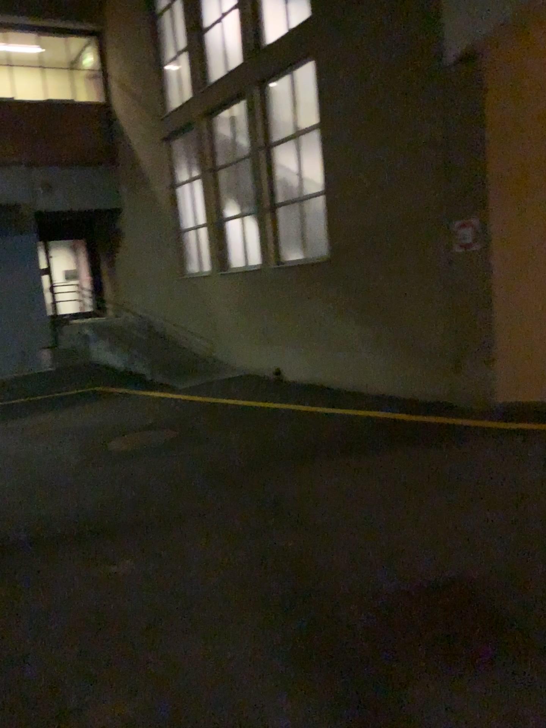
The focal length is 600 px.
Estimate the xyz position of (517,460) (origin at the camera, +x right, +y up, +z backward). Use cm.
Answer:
(188, -80, -461)

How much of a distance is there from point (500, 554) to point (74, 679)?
218cm

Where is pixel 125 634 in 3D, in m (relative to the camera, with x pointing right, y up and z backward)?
(-0.68, -1.29, -2.79)

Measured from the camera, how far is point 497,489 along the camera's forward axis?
410cm

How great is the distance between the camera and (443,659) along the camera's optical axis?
238cm

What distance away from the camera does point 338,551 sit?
3418 millimetres

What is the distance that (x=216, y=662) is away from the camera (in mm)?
2490

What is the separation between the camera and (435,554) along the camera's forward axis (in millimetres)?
3271

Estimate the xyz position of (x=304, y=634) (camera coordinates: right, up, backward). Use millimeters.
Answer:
(143, -1219, -2635)

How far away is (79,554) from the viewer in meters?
3.77

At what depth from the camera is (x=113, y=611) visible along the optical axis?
3010mm

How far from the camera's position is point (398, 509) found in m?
3.93

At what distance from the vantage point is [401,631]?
8.53ft

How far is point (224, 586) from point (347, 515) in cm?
109
